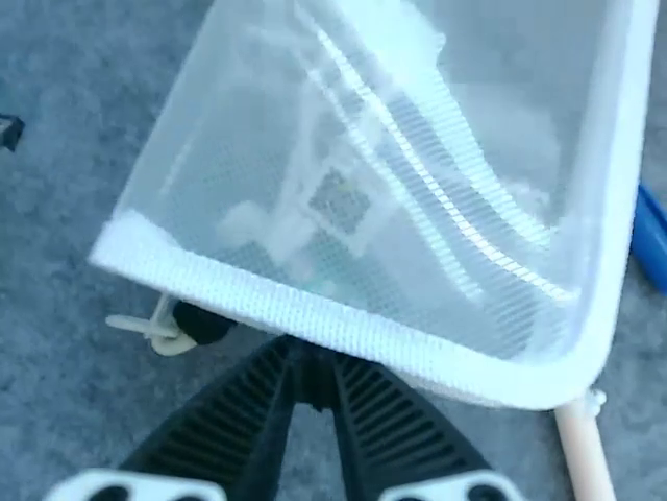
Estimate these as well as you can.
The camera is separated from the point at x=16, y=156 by 16.5 cm.
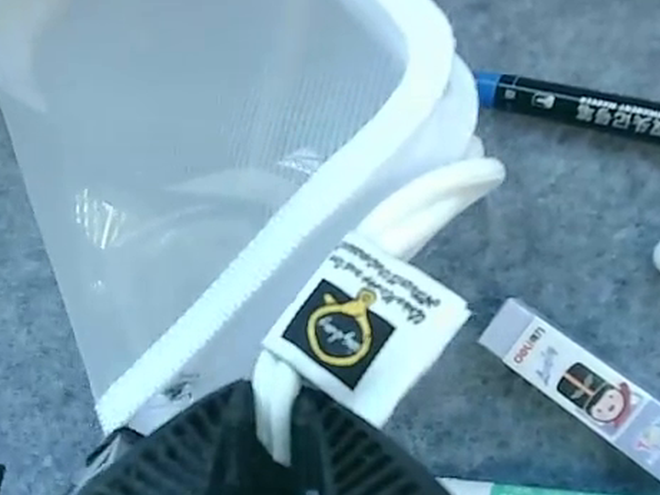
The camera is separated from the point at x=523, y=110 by 19.2 cm.
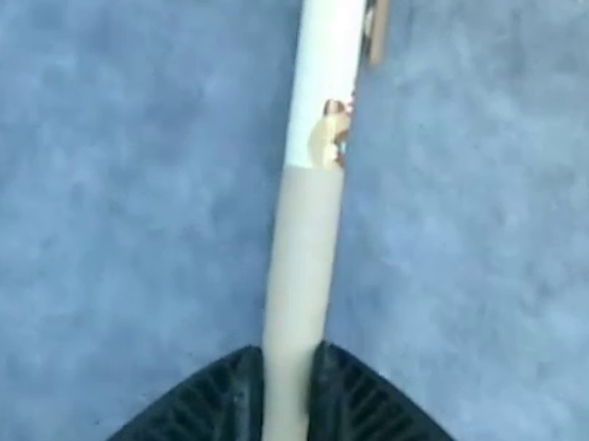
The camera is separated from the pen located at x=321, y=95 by 11.7 cm.
